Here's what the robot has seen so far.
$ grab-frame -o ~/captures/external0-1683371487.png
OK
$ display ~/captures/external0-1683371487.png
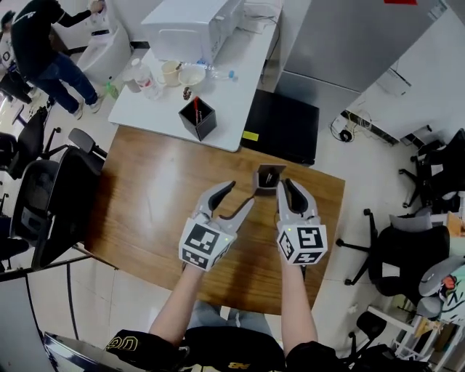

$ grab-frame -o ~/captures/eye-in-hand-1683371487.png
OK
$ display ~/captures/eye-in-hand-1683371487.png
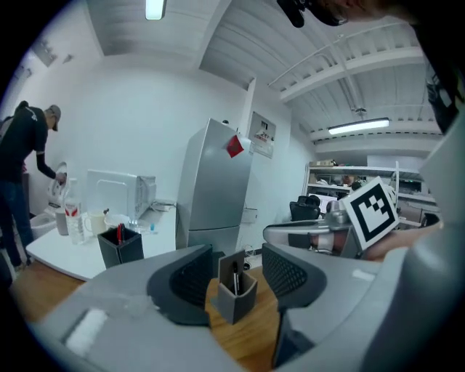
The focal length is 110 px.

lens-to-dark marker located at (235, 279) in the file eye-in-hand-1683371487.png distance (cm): 21
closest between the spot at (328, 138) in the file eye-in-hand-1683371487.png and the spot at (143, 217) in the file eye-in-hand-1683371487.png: spot at (143, 217) in the file eye-in-hand-1683371487.png
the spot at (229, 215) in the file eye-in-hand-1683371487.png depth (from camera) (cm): 92
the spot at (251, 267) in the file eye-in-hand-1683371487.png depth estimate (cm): 128
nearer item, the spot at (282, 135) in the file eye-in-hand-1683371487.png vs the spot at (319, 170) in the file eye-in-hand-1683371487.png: spot at (282, 135) in the file eye-in-hand-1683371487.png
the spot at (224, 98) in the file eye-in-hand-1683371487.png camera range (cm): 129
